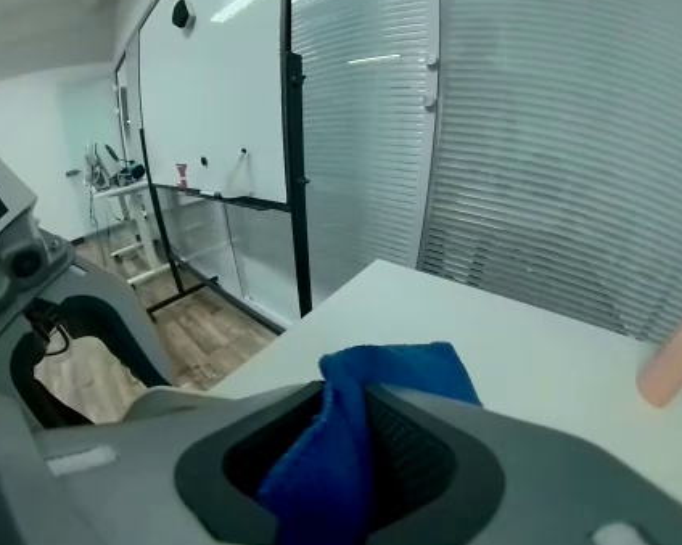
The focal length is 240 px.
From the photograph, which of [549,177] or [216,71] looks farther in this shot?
[216,71]

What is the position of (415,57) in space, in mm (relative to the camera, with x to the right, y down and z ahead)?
(192, -569, 495)

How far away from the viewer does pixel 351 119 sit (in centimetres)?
68.6

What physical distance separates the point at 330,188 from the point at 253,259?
0.685 meters

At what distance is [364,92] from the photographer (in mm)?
621

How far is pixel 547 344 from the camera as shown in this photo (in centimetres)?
24.7

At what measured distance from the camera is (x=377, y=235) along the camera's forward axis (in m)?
0.798

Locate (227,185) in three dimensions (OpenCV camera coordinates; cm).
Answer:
(-34.2, -25.9, 67.2)

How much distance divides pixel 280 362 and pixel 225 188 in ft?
2.049

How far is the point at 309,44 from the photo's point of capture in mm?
643

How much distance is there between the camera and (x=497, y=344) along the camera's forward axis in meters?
0.260

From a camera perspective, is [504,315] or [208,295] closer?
[504,315]

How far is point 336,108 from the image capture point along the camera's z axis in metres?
0.696

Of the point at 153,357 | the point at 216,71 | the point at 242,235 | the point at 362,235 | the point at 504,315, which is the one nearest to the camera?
the point at 153,357

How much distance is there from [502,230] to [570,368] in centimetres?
43.8

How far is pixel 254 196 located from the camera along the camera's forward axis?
61.0 cm

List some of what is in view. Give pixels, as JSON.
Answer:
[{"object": "blue cloth", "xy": [393, 373]}]

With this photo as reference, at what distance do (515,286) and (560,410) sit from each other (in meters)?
0.501
